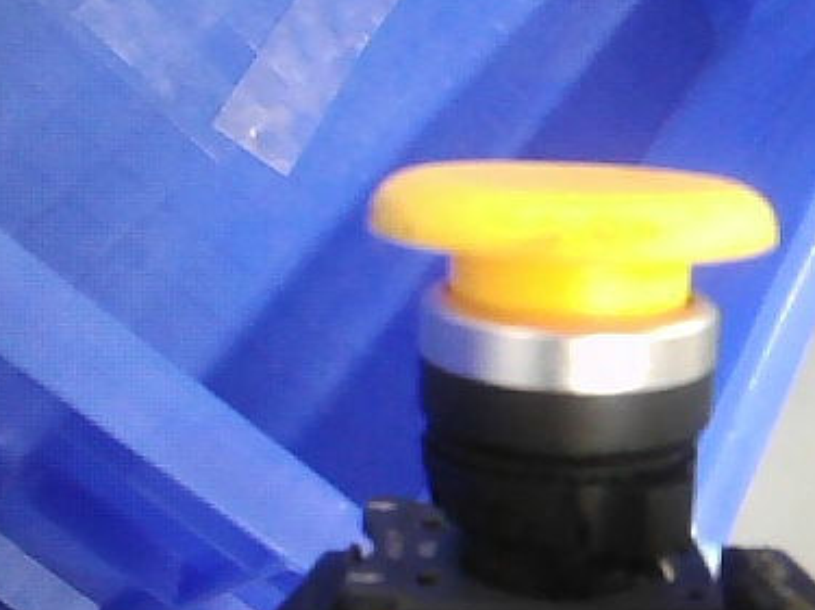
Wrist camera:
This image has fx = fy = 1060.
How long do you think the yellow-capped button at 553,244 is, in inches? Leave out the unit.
1.4

